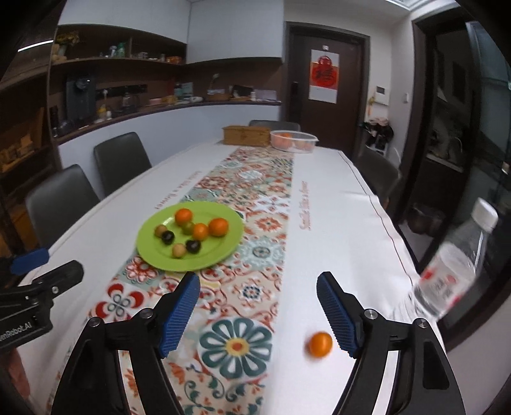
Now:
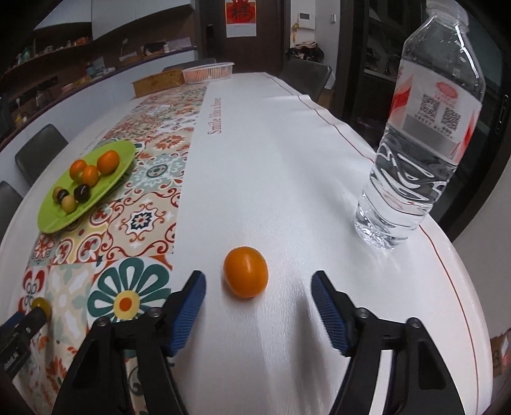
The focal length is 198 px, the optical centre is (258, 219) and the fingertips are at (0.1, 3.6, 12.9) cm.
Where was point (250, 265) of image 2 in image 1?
[326, 341]
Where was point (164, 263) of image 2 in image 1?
[269, 328]
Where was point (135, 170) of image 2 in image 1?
[241, 242]
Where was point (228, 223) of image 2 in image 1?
[313, 312]
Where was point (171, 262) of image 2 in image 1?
[274, 328]
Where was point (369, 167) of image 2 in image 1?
[408, 287]
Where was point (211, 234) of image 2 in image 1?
[302, 317]
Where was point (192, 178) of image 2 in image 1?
[290, 269]
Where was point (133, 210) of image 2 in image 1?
[244, 281]
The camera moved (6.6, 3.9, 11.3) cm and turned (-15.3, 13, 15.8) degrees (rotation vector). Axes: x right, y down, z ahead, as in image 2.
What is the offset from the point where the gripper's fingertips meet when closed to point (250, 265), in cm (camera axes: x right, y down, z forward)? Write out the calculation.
In image 1: (326, 341)
Lens distortion: too large to triangulate
Depth by eye ≈ 12.1 cm
Right of the camera = (x - centre x) · depth / focal length = (250 - 258) · 12.1 / 198 = -0.5 cm
Down from the camera = (y - centre y) · depth / focal length = (265 - 219) · 12.1 / 198 = 2.8 cm
Offset = (right, down, depth) - fingertips = (-0.5, 2.8, 12.1) - (0.1, 3.6, 12.9) = (-0.6, -0.8, -0.8) cm
Is that point where the fingertips would close? yes
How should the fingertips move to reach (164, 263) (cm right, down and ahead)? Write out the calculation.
In image 1: (269, 328)
Lens distortion: too large to triangulate
Depth by eye ≈ 14.8 cm
Right of the camera ≈ -7.8 cm
Down from the camera ≈ 3.7 cm
Offset = (right, down, depth) - fingertips = (-7.8, 3.7, 14.8) - (0.1, 3.6, 12.9) = (-7.9, 0.1, 1.9) cm
Is that point where the fingertips would close? no
